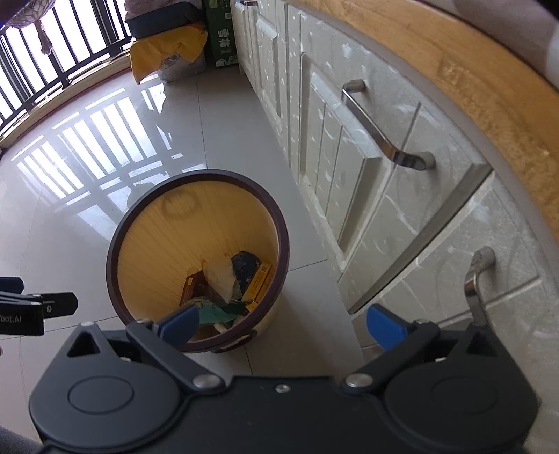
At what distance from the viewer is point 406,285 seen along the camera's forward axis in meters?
0.22

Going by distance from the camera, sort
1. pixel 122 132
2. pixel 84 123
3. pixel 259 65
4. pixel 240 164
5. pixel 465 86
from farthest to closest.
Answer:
pixel 84 123, pixel 122 132, pixel 240 164, pixel 259 65, pixel 465 86

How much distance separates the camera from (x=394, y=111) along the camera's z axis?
0.16 m

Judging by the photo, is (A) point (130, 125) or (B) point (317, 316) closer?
(B) point (317, 316)

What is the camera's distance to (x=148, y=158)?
29.43 inches

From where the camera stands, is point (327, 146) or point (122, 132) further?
point (122, 132)

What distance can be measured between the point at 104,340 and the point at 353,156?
0.845 ft

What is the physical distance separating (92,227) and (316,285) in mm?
677

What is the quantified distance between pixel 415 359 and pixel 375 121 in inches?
7.22

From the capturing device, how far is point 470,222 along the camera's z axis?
124 millimetres

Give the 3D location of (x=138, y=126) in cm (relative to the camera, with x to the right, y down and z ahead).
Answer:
(-59.1, -46.6, 84.6)

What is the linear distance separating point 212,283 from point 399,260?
1.146 feet

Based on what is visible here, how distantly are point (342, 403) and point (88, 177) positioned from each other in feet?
3.46

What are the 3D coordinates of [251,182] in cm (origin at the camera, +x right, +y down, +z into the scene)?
(-4.5, -7.9, 33.6)

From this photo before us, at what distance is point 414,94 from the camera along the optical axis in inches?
5.14

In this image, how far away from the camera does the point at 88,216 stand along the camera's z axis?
65.9cm

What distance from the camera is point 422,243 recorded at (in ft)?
0.60

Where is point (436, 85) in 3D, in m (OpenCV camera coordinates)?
(0.067, -0.070, 0.085)

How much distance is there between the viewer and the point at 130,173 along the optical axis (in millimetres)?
727

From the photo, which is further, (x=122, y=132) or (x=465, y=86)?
(x=122, y=132)

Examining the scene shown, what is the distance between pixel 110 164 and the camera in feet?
2.49

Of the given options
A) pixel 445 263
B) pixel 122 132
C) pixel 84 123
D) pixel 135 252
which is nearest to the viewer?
pixel 445 263

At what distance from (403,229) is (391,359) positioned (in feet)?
0.53
